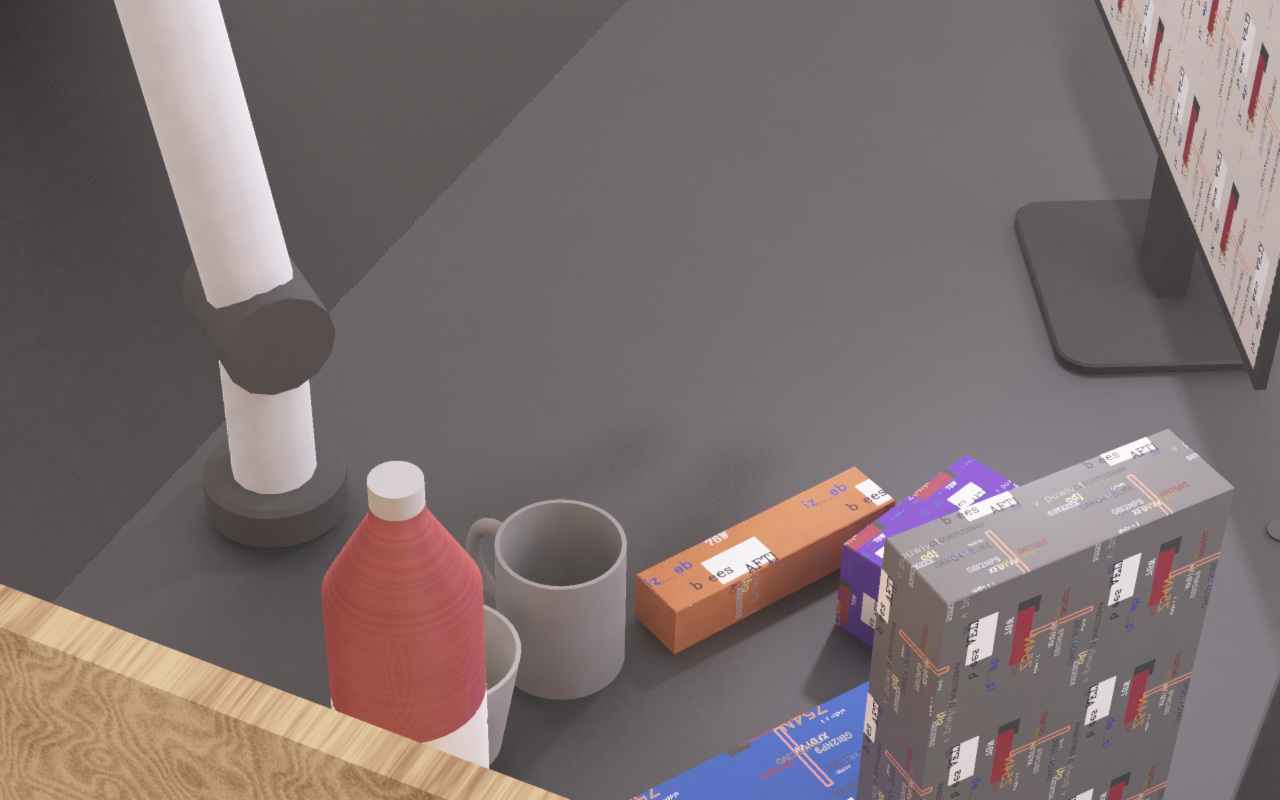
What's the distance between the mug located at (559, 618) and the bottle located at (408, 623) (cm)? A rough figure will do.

25

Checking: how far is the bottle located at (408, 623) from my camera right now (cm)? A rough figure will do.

128

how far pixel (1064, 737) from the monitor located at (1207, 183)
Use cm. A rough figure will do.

52

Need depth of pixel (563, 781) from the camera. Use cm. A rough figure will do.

152

